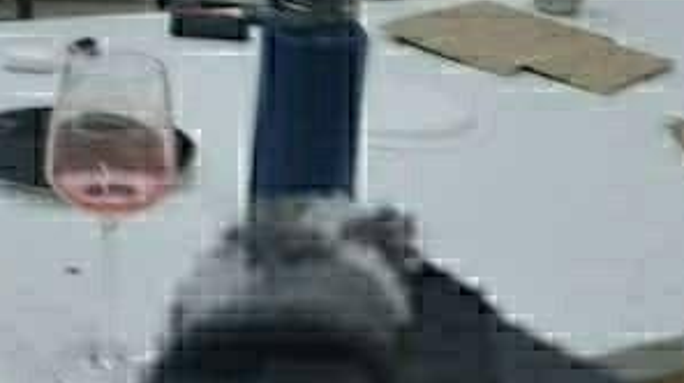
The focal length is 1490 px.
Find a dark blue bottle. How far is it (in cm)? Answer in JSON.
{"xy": [310, 81], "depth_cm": 113.7}
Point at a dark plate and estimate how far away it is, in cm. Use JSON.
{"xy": [3, 141], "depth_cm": 134.1}
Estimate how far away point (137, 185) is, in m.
0.894
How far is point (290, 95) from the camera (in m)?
1.141
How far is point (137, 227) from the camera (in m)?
1.216
